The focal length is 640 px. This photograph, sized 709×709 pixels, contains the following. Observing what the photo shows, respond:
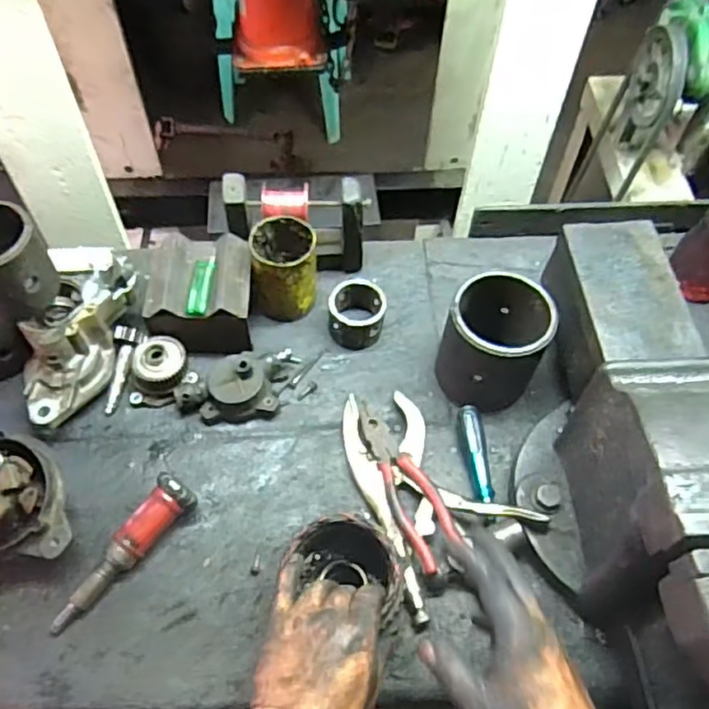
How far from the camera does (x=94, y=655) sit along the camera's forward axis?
1.977ft

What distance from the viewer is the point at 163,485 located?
2.126 feet

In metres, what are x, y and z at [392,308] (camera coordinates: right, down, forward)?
(0.049, -0.059, 0.838)

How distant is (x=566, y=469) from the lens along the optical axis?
0.667 metres

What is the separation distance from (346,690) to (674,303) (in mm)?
486

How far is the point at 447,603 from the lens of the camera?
0.628m

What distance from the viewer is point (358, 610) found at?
0.485 m

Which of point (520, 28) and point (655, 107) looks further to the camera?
point (655, 107)

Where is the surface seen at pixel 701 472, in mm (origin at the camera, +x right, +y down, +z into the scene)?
(230, 79, 423)

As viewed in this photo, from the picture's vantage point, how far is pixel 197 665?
0.590 m

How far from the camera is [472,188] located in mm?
990

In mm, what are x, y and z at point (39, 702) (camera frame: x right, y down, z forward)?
(-299, 330, 574)

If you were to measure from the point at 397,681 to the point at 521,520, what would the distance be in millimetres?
201

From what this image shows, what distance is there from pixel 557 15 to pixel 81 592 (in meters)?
0.825

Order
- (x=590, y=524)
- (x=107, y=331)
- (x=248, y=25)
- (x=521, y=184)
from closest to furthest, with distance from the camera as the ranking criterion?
(x=590, y=524) → (x=107, y=331) → (x=248, y=25) → (x=521, y=184)

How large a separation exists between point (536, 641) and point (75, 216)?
888 mm

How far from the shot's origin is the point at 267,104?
2419mm

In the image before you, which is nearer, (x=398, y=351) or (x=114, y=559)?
(x=114, y=559)

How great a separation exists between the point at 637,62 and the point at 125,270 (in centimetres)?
79.9

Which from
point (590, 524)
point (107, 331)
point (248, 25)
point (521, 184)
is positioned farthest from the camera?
point (521, 184)

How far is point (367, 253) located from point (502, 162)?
0.258 meters

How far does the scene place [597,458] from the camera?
58.5cm

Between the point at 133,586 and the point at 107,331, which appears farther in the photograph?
the point at 107,331
